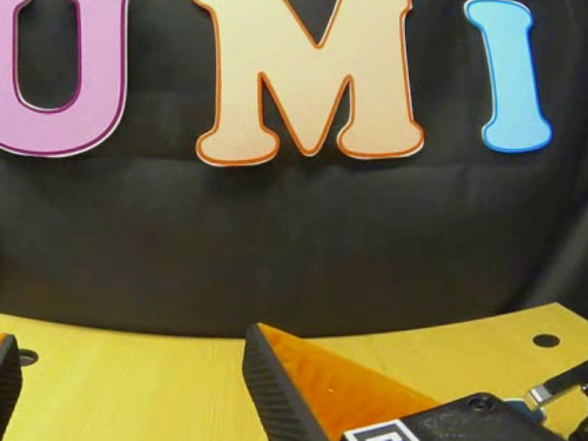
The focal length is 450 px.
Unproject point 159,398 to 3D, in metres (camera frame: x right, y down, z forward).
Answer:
(-0.147, 0.262, 0.503)

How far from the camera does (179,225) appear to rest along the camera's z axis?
2.022 feet

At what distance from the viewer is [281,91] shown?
58.6 cm

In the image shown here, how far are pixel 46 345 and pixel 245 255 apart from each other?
0.338m

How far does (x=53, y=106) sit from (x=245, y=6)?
1.072 feet

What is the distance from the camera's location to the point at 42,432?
1.273ft

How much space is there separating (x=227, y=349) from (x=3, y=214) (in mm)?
418

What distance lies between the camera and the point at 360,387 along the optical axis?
4.89 inches

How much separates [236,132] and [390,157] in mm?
243

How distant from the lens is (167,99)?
0.563 meters

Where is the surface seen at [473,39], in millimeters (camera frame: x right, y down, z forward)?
(329, -311, 651)

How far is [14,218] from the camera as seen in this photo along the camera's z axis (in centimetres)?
55.6

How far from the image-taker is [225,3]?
21.17 inches

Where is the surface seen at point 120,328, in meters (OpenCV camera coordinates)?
(-0.263, 0.207, 0.656)

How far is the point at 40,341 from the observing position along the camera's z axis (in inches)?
22.52

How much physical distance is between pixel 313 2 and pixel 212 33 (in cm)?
17.4

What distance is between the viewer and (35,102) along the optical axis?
1.730ft

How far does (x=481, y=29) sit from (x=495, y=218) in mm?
349
